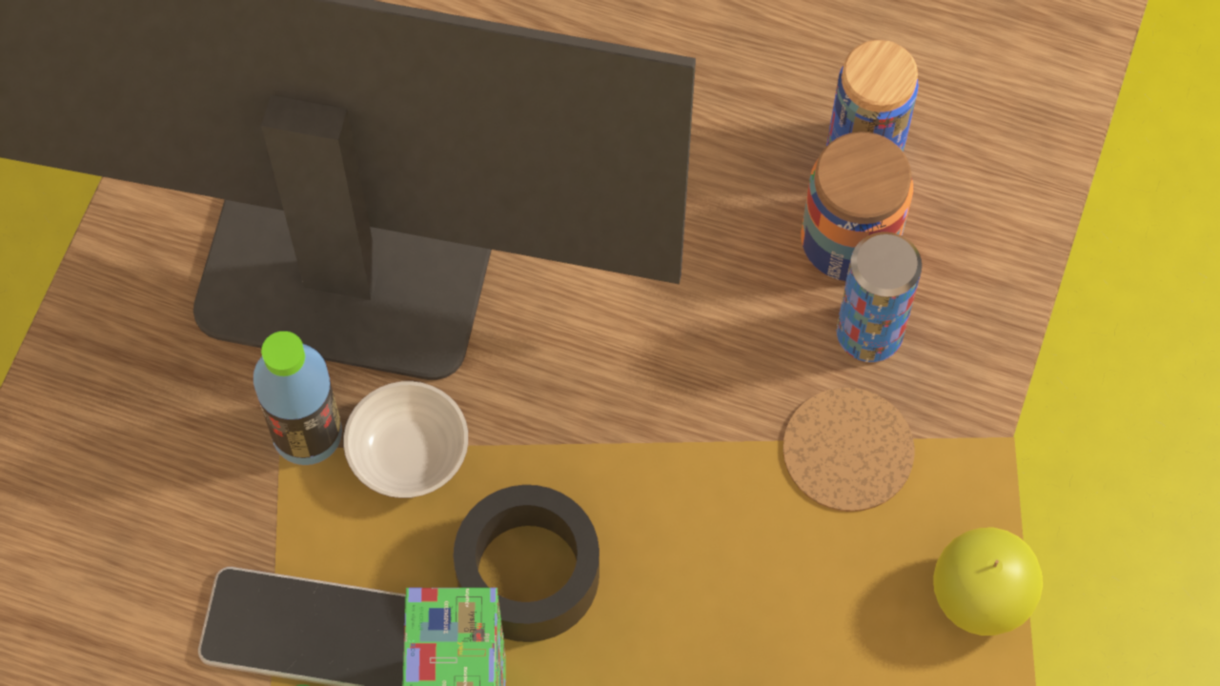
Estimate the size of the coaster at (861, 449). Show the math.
Real size: about 10.0 cm
Endpoints: (783, 449), (913, 449)
Size in pixels = 913 - 783 = 130 px
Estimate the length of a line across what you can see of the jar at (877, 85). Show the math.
Real size: about 7.1 cm
Endpoints: (869, 132), (885, 41)
Size in pixels = sqrt((885 - 869)^2 + (132 - 41)^2) = 92 px
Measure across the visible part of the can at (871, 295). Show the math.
Real size: about 5.1 cm
Endpoints: (845, 288), (911, 306)
Size in pixels = sqrt((911 - 845)^2 + (306 - 288)^2) = 68 px
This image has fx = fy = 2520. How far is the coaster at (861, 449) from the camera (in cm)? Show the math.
Distance from the camera = focal length * real size / size in pixels = 2520 * 10.0 / 130 = 193.8 cm
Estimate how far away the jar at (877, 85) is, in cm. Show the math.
Distance from the camera = focal length * real size / size in pixels = 2520 * 7.1 / 92 = 194.5 cm
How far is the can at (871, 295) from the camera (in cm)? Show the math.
Distance from the camera = focal length * real size / size in pixels = 2520 * 5.1 / 68 = 189.0 cm
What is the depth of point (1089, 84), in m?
2.081
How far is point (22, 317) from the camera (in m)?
2.814
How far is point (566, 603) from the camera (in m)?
1.852
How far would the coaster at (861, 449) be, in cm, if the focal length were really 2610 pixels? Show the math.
Distance from the camera = focal length * real size / size in pixels = 2610 * 10.0 / 130 = 200.8 cm
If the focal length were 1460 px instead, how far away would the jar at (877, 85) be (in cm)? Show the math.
Distance from the camera = focal length * real size / size in pixels = 1460 * 7.1 / 92 = 112.7 cm
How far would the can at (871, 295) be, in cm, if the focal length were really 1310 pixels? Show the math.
Distance from the camera = focal length * real size / size in pixels = 1310 * 5.1 / 68 = 98.2 cm
